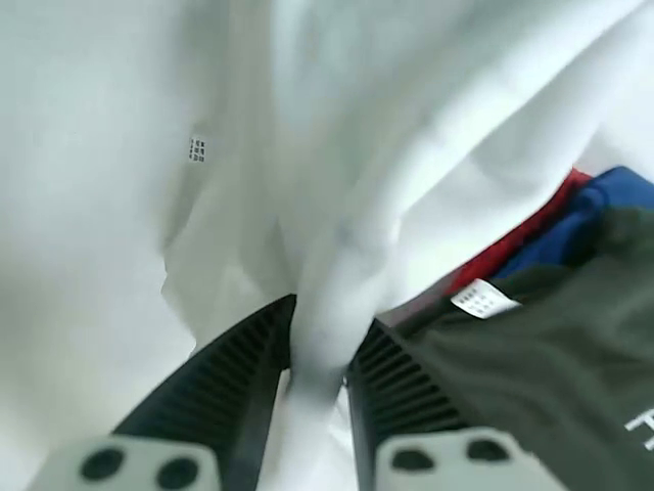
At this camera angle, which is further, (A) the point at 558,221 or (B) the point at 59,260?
(B) the point at 59,260

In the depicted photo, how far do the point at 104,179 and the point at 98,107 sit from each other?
0.103 feet

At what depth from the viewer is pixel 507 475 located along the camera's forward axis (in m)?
0.070

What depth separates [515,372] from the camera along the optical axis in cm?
17.6

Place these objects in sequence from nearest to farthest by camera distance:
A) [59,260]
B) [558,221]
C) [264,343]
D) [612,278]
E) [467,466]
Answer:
[467,466] < [264,343] < [612,278] < [558,221] < [59,260]

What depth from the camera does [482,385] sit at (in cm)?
17.8

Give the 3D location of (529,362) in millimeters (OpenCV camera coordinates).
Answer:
(72, 43, 172)

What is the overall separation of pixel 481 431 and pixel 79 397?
23.3cm

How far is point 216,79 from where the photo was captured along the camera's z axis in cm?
20.0

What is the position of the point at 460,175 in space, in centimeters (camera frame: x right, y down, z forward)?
(4.6, -2.6, 17.2)

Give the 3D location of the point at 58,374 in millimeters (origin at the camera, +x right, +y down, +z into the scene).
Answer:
(-144, 67, 239)

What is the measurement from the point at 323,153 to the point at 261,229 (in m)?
0.036

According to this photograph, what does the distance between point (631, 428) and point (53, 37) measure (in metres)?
0.284

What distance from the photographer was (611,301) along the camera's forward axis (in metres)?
0.149

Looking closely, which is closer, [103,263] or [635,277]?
[635,277]

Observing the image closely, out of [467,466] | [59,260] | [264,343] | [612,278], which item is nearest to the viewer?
[467,466]

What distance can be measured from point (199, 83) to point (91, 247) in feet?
0.305

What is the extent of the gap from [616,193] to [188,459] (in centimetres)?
16.6

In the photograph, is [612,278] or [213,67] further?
[213,67]

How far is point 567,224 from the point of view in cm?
17.4

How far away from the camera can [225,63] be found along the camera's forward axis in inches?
7.65

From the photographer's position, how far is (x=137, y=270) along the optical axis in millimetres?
224

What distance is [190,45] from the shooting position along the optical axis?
0.196 m
